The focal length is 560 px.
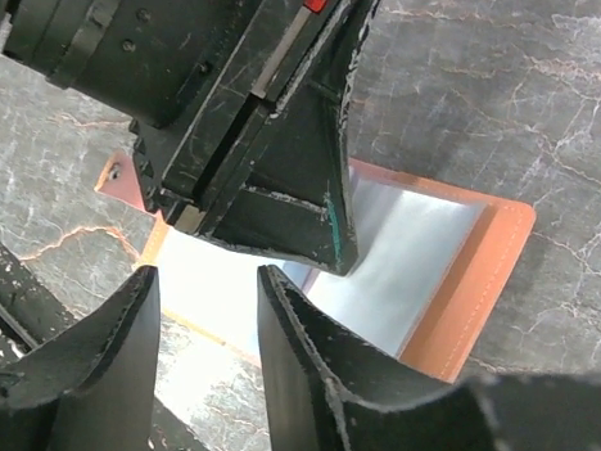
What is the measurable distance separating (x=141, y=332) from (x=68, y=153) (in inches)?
9.19

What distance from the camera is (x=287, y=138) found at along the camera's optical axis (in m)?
0.189

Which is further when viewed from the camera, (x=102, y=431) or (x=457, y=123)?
(x=457, y=123)

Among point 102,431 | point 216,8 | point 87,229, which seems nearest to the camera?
point 102,431

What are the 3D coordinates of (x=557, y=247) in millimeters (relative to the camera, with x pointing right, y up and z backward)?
(101, -8, -239)

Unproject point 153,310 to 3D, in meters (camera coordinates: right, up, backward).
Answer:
(-0.032, -0.018, -0.116)

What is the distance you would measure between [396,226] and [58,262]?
0.584 ft

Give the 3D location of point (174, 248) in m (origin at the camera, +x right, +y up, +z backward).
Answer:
(-0.064, -0.012, -0.273)

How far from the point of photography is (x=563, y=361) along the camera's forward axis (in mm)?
231

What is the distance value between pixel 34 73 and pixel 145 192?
7.58 inches

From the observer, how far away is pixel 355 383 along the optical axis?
75 millimetres

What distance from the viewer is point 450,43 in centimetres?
26.4

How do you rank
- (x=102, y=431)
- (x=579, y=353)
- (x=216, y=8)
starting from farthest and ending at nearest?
(x=579, y=353)
(x=216, y=8)
(x=102, y=431)

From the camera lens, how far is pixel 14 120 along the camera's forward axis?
0.313 metres

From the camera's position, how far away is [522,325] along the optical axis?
0.237 meters

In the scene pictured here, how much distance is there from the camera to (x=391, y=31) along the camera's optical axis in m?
0.272

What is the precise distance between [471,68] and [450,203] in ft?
0.208

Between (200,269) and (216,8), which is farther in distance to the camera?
(200,269)

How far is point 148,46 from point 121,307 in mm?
79

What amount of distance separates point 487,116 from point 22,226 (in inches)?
9.75

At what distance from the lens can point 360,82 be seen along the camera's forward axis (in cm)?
27.0

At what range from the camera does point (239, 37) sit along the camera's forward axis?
0.489ft

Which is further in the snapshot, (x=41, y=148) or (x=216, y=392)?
(x=41, y=148)
